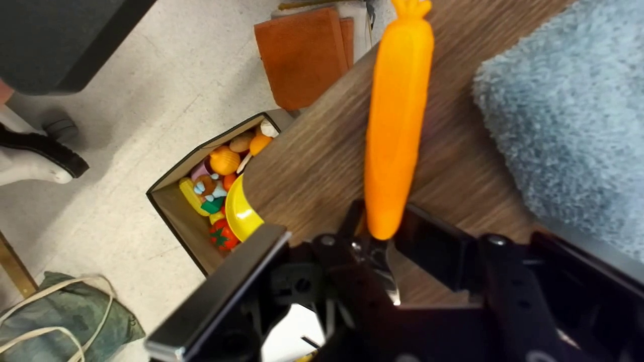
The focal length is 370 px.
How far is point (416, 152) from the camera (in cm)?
14.6
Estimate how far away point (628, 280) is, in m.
0.097
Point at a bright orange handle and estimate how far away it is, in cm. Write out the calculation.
Pixel: (400, 115)
Edges: (369, 115), (422, 122)
Span in the image = √((422 - 369)² + (122 - 115)²) = 53 px
True span ≈ 2.0 cm
Distance = focal length × true span / span in the image = 370 × 2.0 / 53 = 14.0 cm
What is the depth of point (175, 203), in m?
0.699
